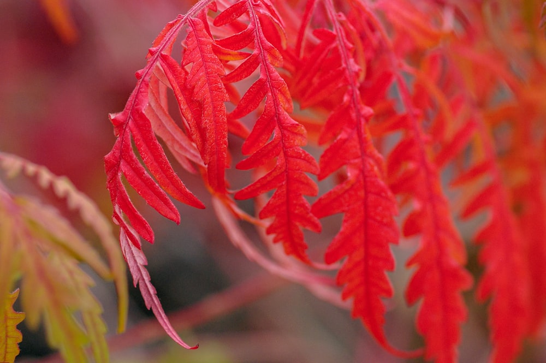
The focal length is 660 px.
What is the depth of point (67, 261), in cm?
22.4
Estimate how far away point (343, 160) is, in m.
0.208
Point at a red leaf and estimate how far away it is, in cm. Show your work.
Location: (208, 102)
Endpoints: (196, 18), (221, 192)
Span in the image = √((221 - 196)² + (192 - 18)²) = 176 px
True span ≈ 5.0 cm
Distance from the camera = focal length · true span / span in the image = 660 · 5.0 / 176 = 18.8 cm
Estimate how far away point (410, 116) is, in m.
0.238
